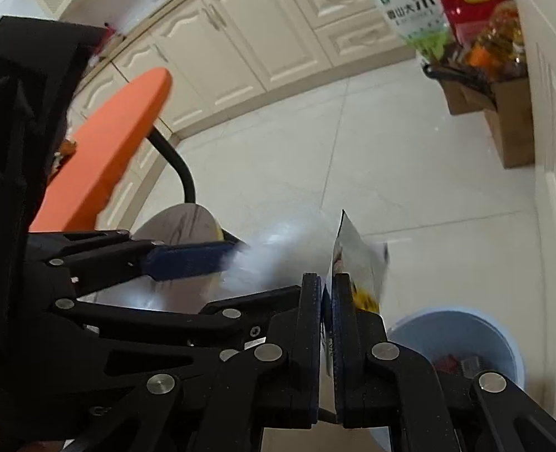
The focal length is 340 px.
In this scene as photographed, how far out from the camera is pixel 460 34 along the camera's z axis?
828 millimetres

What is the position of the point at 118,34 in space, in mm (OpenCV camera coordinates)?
(-1286, -1417, 2142)

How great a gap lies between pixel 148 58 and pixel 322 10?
1054 mm

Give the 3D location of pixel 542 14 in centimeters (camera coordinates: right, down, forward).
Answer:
(27.9, -22.6, 23.4)

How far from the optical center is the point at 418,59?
1.331 metres

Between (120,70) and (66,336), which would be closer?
(66,336)

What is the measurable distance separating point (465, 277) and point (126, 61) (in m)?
2.056

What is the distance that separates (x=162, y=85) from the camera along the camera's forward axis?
356 millimetres

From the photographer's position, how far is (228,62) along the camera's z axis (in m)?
1.638

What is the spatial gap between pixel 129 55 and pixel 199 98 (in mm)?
529

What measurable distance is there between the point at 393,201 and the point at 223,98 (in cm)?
126.7

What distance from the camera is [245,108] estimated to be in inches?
73.86

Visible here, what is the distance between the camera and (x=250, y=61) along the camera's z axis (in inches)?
63.03

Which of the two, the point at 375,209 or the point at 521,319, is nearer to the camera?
the point at 521,319

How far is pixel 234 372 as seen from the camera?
0.262 feet

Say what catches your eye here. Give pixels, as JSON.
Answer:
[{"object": "packet", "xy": [358, 263]}]

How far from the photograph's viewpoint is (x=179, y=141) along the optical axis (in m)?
2.228

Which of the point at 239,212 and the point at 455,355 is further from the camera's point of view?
the point at 239,212
